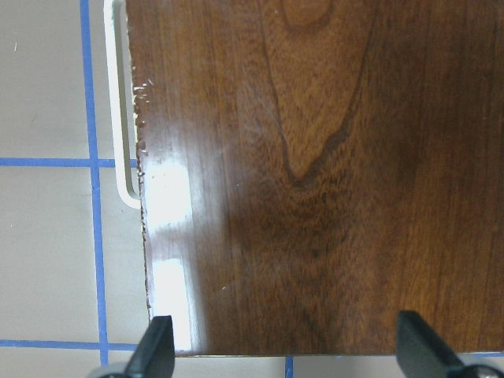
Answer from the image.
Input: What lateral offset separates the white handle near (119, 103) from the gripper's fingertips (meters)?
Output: left 0.117 meters
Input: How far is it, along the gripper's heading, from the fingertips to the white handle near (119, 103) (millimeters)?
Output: 132 millimeters
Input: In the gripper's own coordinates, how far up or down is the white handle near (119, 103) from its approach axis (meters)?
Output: up 0.110 meters
